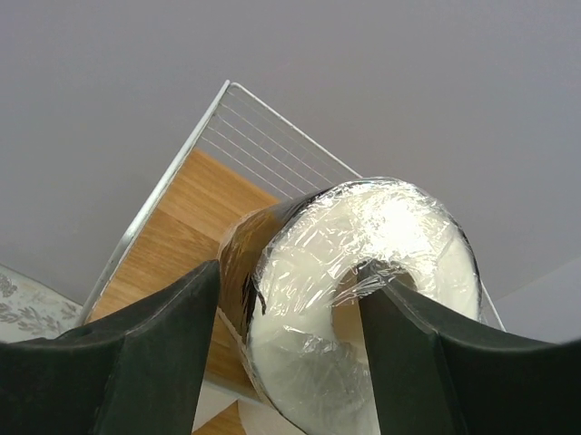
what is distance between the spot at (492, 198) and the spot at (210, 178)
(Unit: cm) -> Roughly 31.4 centimetres in a straight line.
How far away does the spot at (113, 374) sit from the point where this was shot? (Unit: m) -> About 0.061 metres from the camera.
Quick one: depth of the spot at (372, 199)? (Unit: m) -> Its depth is about 0.124 metres.
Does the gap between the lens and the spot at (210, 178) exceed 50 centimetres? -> No
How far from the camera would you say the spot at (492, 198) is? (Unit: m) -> Depth: 0.402 metres.
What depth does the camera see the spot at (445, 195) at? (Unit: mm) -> Estimated at 407 millimetres.
